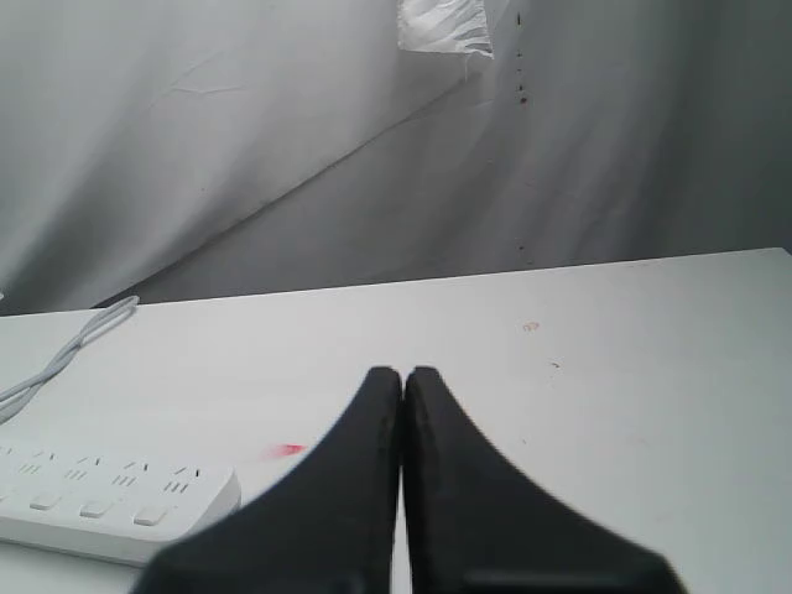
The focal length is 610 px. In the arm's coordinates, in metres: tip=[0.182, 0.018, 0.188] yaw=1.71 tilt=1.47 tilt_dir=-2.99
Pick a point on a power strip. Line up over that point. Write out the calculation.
Power strip: at (105, 499)
Where the gripper would land: below the image
Offset right in the image ≈ -0.215 m
Offset up in the image ≈ 0.197 m
Image right, in the arm's axes = (cos(yaw), sin(yaw)) = (cos(1.71), sin(1.71)) = (-0.139, 0.990)
Image up, in the arm's axes = (-sin(yaw), cos(yaw)) = (-0.990, -0.139)
Move = offset right × image right + offset up × image up = -0.215 × (-0.139, 0.990) + 0.197 × (-0.990, -0.139) = (-0.165, -0.240) m
Target = tip + move = (0.182, 0.018) + (-0.165, -0.240) = (0.017, -0.222) m
Distance to move = √((-0.165)² + (-0.240)²) = 0.291 m
Lined up before the move (within 0.02 m)? 0.291 ≥ 0.02, so no
